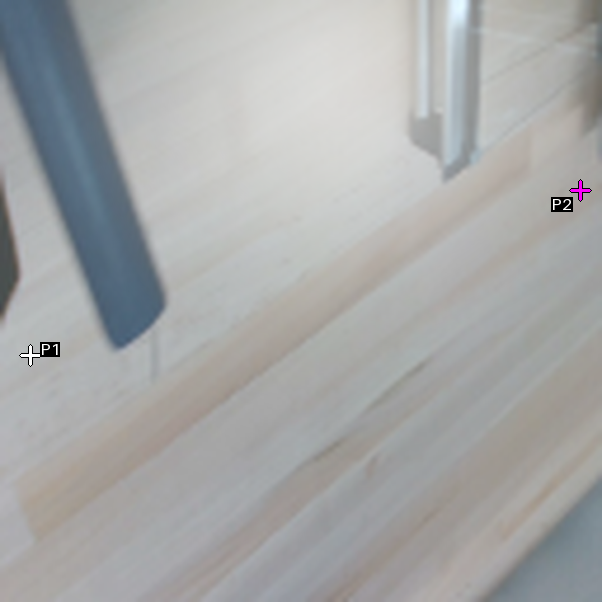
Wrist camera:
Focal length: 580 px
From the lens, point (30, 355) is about 31.0 cm away.
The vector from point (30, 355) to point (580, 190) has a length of 44.8 cm.
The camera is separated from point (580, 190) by 51.4 cm.
